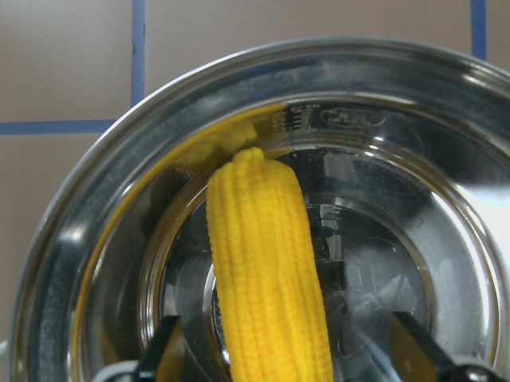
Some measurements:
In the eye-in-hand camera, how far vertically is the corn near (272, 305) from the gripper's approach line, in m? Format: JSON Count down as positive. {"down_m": -0.006}
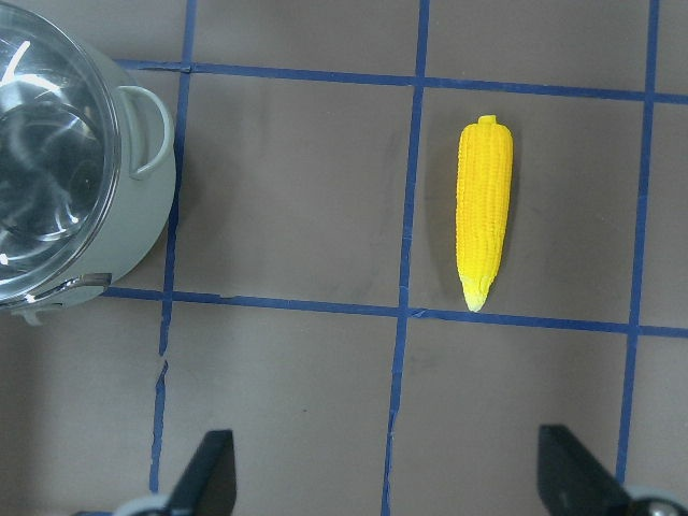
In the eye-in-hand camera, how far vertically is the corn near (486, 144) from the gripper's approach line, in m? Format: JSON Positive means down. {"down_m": -0.133}
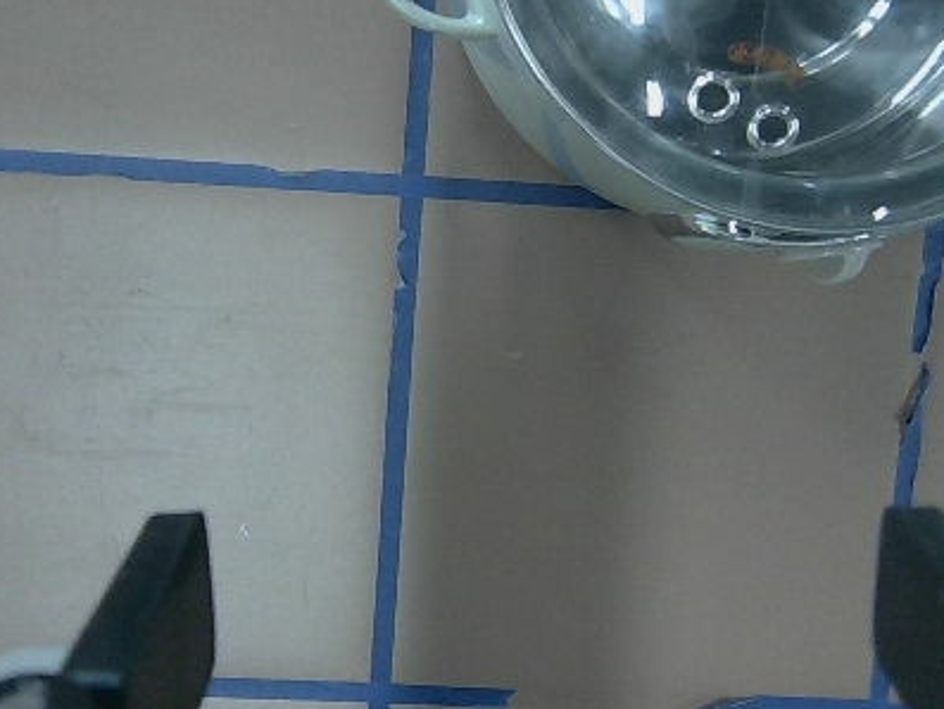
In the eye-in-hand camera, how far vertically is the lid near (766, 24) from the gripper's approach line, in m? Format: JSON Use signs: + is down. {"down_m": -0.076}
